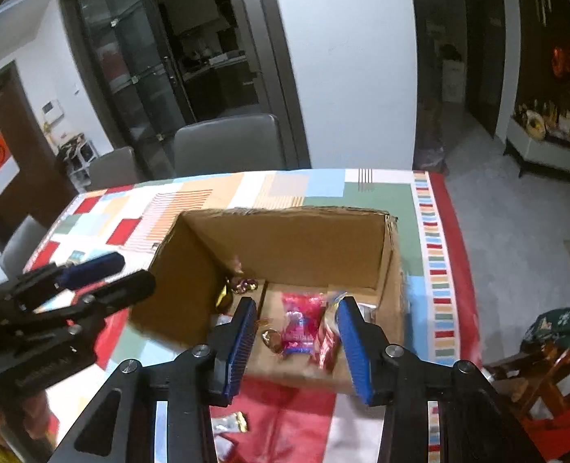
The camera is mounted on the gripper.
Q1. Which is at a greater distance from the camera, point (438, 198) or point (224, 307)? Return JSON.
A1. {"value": "point (438, 198)"}

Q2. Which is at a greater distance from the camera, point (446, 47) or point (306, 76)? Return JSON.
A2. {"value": "point (446, 47)"}

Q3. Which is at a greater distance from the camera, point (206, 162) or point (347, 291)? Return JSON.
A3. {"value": "point (206, 162)"}

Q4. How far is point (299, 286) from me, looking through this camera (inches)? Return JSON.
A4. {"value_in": 13.5}

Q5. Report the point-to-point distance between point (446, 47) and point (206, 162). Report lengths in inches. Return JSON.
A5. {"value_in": 130.4}

